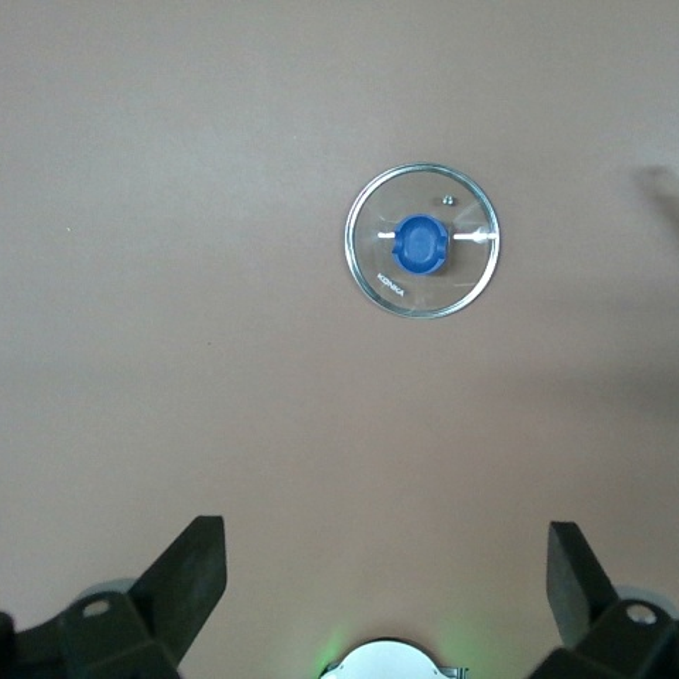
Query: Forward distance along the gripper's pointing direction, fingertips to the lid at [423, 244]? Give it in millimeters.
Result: about 406 mm
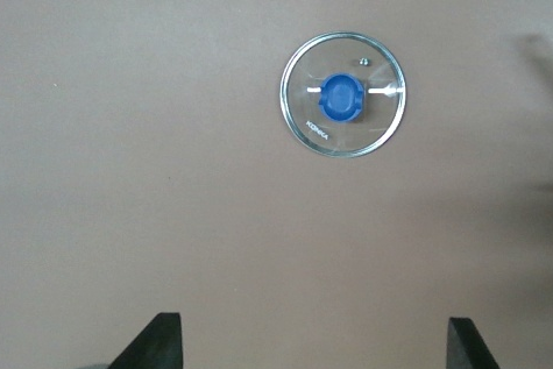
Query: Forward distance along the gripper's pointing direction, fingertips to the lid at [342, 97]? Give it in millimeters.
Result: about 413 mm
